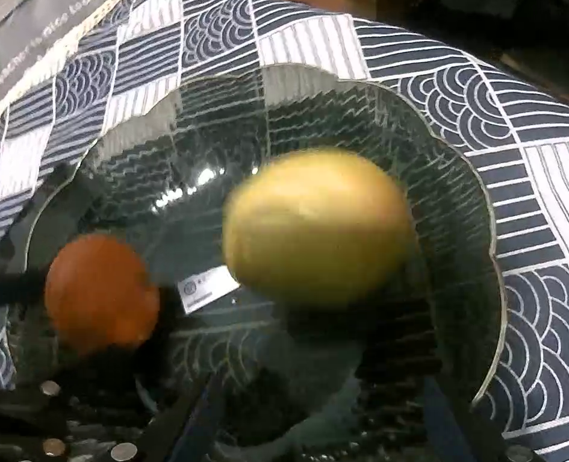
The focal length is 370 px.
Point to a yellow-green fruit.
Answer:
(320, 228)

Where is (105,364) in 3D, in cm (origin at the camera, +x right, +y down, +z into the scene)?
(-7.8, 5.3, 13.8)

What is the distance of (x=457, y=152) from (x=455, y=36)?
23.19 inches

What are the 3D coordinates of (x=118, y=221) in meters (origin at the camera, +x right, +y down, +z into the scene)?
(-0.110, -0.009, 0.229)

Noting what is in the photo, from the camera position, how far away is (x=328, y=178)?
5.38 inches

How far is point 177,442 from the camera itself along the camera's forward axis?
7.5 centimetres

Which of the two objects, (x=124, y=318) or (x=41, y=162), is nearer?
(x=124, y=318)

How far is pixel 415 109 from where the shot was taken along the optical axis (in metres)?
0.16

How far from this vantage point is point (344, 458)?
0.14m

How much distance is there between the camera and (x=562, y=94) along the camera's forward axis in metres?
0.47

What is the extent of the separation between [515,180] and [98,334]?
0.729ft

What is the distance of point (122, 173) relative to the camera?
0.759 ft

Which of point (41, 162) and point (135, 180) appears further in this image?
point (41, 162)

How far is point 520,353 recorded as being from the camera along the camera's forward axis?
129mm

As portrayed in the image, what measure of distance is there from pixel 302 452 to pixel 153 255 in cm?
13.9

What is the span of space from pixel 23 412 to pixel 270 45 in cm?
27.5

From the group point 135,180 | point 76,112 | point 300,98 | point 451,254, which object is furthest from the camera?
point 76,112

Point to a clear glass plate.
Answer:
[483, 234]

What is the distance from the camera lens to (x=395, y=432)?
0.13 metres
